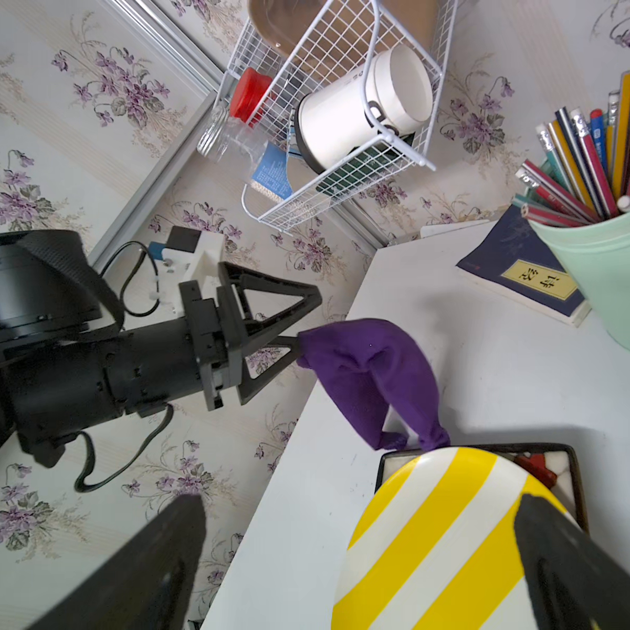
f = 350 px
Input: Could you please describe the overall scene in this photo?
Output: A robot arm is working over a white tabletop in a room with floral wallpaper. Around it are writing tools in a container, a dark-covered book, a striped round object and a wire basket of household items on the wall.
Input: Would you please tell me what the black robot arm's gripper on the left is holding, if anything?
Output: It is holding a piece of purple cloth.
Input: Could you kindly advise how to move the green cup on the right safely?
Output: Keep it upright and grip it firmly by its sides so that the pencils and pens inside don't spill out.
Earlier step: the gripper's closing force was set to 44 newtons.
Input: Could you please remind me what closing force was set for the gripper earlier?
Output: The closing force was set to 44 newtons.
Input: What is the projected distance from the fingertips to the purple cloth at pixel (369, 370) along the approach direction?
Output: 23.5 centimeters or so.
